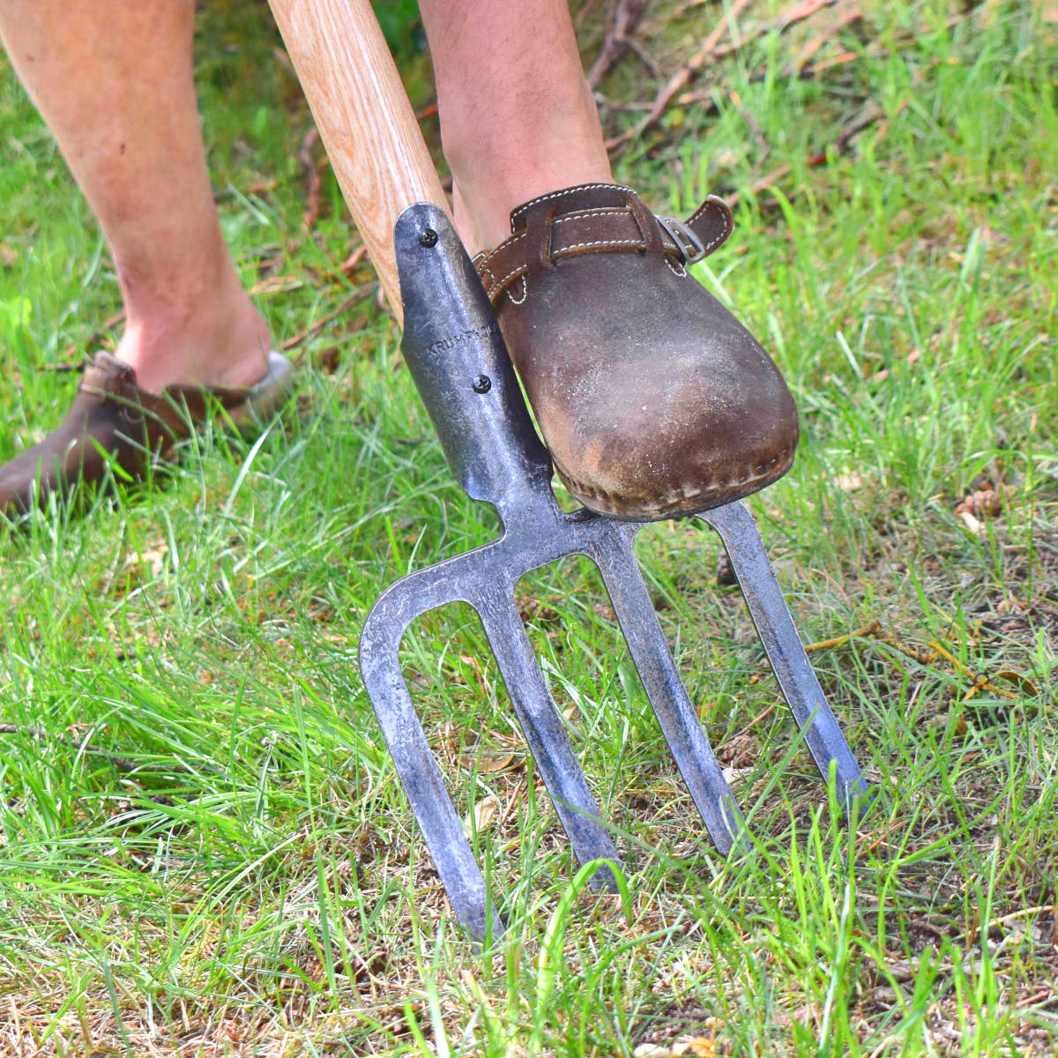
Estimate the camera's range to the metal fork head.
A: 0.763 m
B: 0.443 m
A
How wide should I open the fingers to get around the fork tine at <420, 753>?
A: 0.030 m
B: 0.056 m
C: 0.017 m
C
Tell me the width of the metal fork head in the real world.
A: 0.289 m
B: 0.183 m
B
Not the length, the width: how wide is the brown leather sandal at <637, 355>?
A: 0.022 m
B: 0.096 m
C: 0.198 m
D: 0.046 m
B
